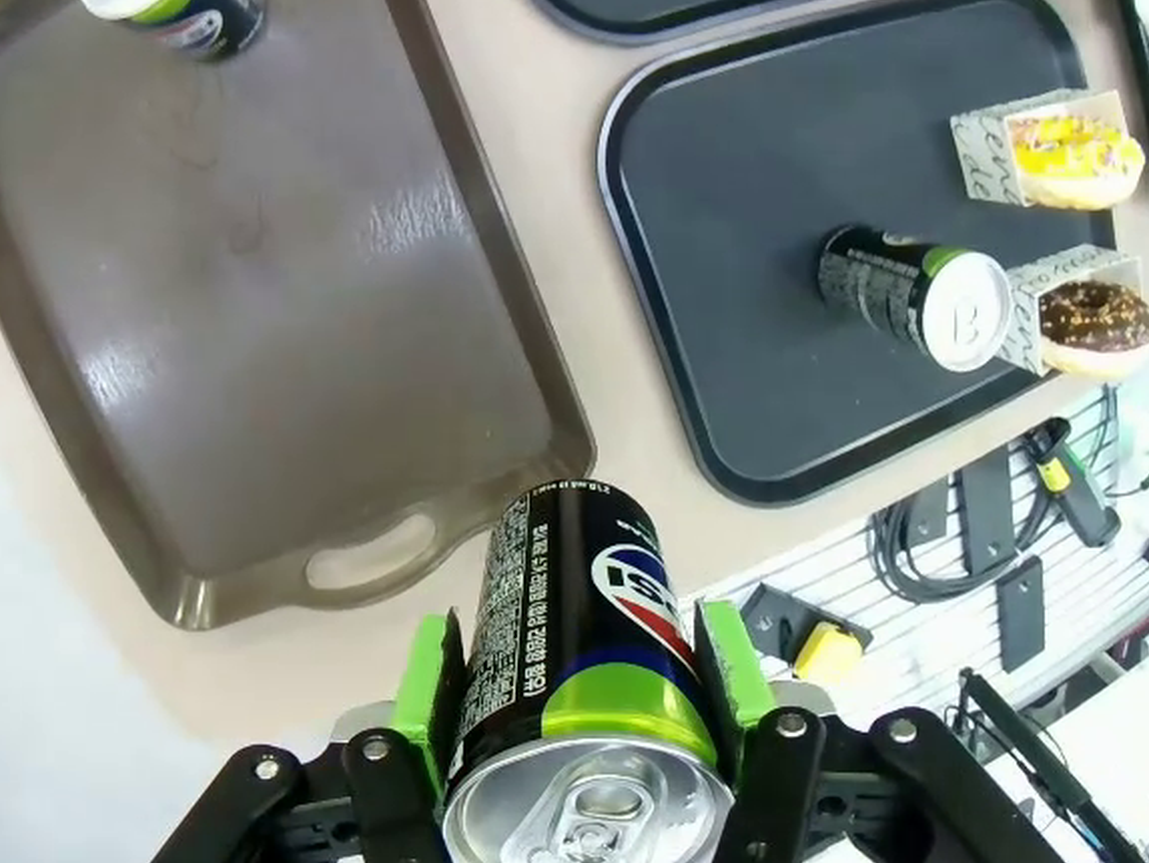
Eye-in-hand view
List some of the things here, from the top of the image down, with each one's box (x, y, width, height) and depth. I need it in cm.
- paper donut box: [950, 90, 179, 117], 34.4 cm
- paper donut box: [999, 245, 144, 130], 38.1 cm

